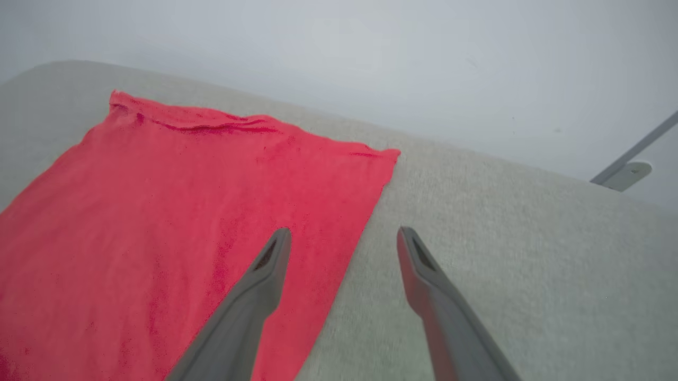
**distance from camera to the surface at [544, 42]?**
11.8 in

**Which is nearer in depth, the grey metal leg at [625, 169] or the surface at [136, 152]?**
the surface at [136, 152]

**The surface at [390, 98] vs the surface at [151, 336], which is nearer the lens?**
the surface at [151, 336]

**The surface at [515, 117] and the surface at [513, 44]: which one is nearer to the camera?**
the surface at [513, 44]

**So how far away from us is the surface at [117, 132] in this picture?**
11.8 in

